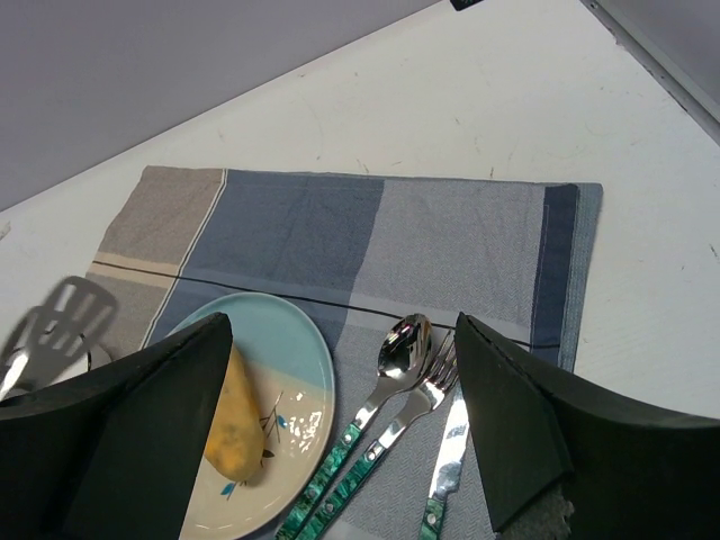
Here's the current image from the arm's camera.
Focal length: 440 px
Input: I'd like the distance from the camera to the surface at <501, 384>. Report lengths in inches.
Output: Somewhere near 4.0 in.
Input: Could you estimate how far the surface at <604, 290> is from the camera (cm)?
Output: It's 32.4 cm away.
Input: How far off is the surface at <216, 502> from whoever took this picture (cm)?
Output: The surface at <216, 502> sits about 34.4 cm away.
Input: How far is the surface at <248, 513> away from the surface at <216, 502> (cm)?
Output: Just about 3.1 cm.
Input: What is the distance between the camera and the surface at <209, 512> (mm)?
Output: Somewhere near 341 mm.
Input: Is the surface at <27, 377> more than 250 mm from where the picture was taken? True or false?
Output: true
